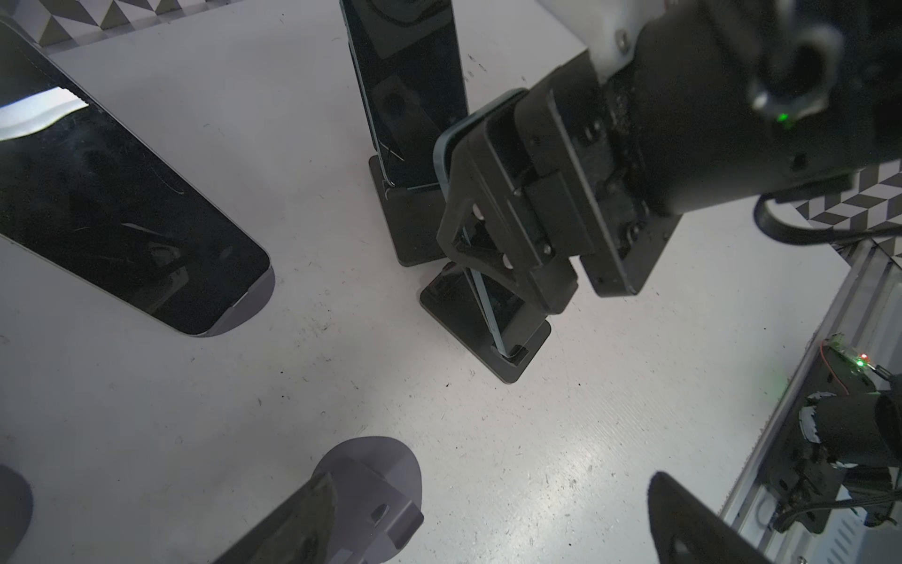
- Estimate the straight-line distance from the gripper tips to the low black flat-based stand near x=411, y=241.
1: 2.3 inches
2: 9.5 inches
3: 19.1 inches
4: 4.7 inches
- 2
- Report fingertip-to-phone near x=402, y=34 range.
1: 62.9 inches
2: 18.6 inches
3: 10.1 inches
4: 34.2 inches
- 3
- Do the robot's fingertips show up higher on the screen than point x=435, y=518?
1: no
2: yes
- 2
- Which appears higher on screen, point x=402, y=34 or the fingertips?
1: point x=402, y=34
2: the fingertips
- 1
